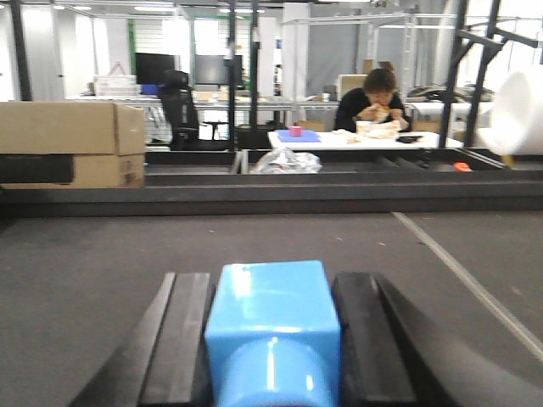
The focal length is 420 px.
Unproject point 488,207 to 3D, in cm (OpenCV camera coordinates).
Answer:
(57.1, 4.7, 111.3)

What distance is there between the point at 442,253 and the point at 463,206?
0.968ft

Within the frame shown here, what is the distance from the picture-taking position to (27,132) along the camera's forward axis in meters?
1.024

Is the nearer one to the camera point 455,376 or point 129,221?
point 455,376

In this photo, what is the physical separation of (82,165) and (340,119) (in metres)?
1.767

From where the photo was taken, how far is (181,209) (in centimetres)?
107.0

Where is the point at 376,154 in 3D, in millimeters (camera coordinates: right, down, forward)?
(503, -166, 2011)

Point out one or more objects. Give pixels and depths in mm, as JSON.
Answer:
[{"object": "seated person", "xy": [373, 92], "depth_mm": 2399}, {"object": "blue block", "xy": [272, 310], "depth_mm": 90}]

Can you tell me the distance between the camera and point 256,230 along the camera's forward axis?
3.231ft

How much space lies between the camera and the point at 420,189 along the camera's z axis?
3.524ft

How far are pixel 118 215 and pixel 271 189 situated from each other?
39.5cm

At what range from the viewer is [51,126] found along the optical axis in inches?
40.30

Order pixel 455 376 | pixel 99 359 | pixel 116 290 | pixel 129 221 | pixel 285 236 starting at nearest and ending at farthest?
pixel 455 376 < pixel 99 359 < pixel 116 290 < pixel 285 236 < pixel 129 221

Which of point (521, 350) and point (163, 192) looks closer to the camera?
point (521, 350)

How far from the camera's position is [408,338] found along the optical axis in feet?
0.270

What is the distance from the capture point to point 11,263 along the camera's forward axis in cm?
82.4

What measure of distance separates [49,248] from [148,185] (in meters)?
0.413

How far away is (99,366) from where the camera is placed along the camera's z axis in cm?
54.9
